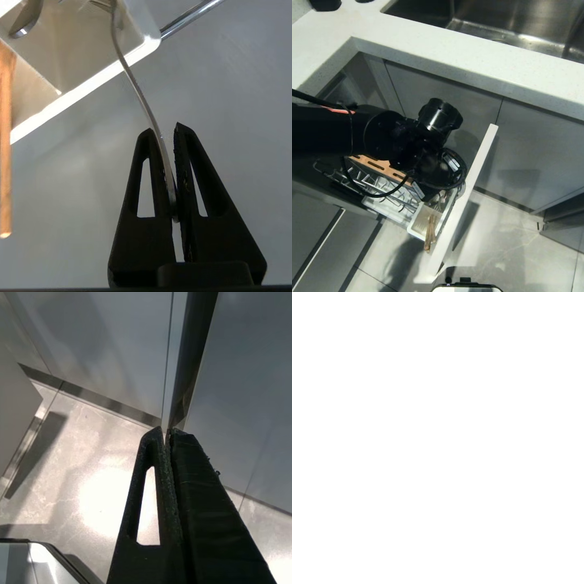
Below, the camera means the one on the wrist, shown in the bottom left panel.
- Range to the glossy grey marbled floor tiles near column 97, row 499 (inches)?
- It's roughly 33.8 in from the lens.
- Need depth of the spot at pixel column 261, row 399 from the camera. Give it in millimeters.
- Its depth is about 404 mm.
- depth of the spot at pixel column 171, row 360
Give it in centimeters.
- Depth: 57.3 cm.
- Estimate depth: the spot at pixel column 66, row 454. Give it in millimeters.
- The depth is 889 mm.
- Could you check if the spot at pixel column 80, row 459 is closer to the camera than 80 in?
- Yes
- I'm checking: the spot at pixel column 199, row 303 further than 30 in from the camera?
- No
